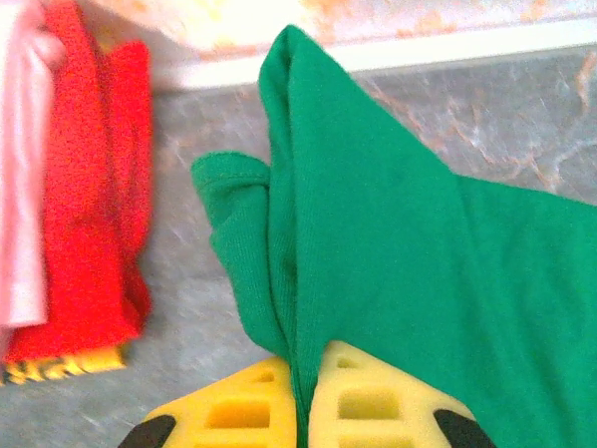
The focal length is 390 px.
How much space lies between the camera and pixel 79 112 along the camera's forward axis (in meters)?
0.22

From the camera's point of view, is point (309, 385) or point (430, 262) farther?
point (430, 262)

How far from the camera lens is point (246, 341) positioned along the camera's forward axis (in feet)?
0.71

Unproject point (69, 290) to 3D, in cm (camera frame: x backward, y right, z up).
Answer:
(-20.2, -11.8, -3.4)

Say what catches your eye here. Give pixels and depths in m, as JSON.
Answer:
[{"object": "red t-shirt", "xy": [87, 181], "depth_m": 0.214}, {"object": "green t-shirt", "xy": [405, 231], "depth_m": 0.188}]

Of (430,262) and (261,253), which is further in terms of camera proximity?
(430,262)

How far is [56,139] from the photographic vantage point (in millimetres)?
214

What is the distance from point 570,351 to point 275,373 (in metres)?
0.17

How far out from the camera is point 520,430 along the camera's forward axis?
0.583ft

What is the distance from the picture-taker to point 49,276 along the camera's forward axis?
202 millimetres

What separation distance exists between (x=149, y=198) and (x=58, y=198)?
0.155 ft

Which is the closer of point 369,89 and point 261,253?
point 261,253

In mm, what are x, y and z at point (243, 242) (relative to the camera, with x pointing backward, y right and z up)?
(-92, -13, -4)

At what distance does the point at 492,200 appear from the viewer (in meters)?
0.22

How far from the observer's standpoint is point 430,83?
0.25m

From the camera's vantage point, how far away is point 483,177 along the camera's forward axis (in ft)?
0.76

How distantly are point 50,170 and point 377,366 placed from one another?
0.21 m

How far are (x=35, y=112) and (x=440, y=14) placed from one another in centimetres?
25.6
